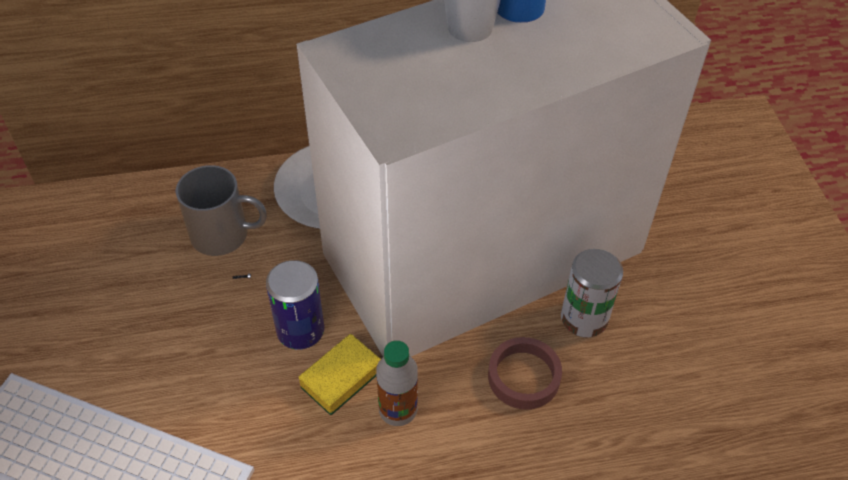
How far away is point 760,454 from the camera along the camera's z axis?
1.147m

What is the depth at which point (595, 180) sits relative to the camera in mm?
1134

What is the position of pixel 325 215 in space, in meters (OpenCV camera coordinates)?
(-0.133, -0.033, 1.228)

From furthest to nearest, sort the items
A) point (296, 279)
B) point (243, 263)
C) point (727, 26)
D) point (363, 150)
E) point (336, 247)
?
1. point (727, 26)
2. point (243, 263)
3. point (336, 247)
4. point (296, 279)
5. point (363, 150)

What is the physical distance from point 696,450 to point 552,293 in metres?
0.290

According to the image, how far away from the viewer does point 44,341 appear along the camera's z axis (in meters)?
1.240

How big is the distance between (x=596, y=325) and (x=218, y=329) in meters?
0.517

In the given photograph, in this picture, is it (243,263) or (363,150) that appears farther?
(243,263)

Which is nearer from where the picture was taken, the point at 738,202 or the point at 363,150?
the point at 363,150

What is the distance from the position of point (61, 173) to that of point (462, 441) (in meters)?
1.100

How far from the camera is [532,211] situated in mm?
1115

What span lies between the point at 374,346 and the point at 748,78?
6.699 feet

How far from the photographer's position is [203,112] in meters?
1.770

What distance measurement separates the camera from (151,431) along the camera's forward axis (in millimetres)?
1143

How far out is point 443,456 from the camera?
44.93 inches

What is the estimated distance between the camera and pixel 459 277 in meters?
1.143

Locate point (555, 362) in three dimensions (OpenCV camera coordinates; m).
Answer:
(0.174, 0.162, 1.199)
